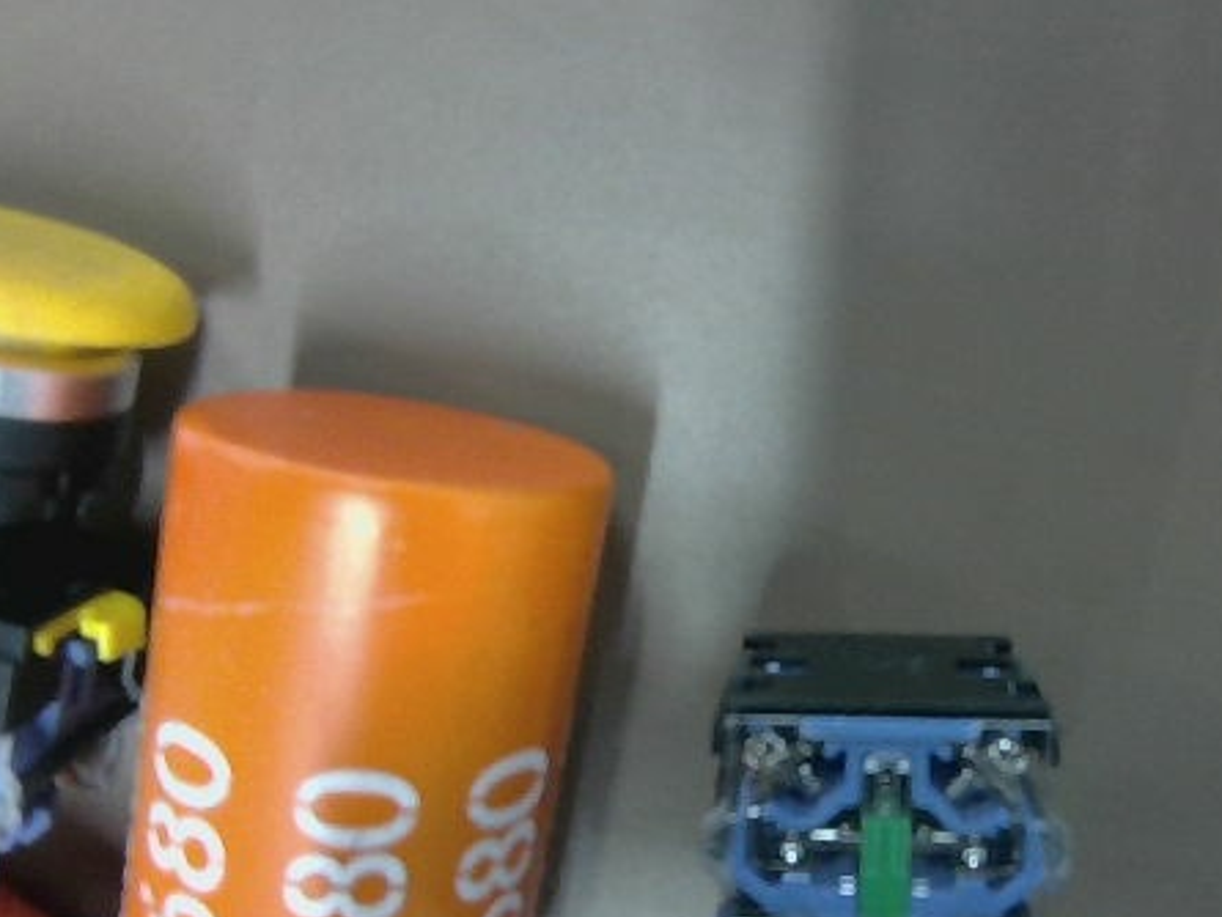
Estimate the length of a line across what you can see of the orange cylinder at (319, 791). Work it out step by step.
True size ≈ 4.4 cm
Edge pixels: (135, 769), (549, 820)
Apparent size = √((549 - 135)² + (820 - 769)²) = 417 px
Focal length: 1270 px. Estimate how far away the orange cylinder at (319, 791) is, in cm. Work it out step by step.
Distance from the camera = focal length · true size / apparent size = 1270 · 4.4 / 417 = 13.4 cm
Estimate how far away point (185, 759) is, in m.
0.130
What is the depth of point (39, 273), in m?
0.136
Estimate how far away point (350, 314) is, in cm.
16.2
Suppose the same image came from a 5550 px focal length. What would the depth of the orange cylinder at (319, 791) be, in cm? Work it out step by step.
Distance from the camera = focal length · true size / apparent size = 5550 · 4.4 / 417 = 58.6 cm
